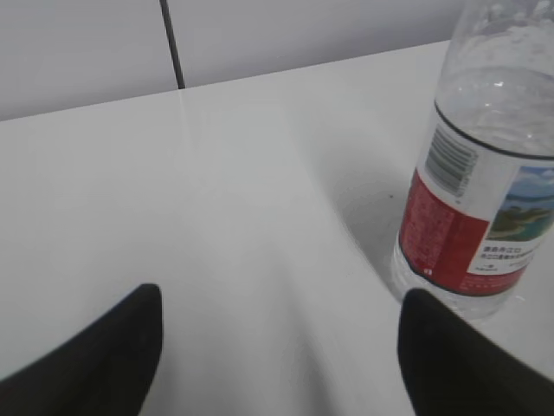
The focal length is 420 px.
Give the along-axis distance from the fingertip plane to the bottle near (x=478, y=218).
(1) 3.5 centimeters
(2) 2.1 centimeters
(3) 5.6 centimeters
3
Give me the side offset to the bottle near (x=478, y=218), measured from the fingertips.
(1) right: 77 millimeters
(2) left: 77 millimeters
1
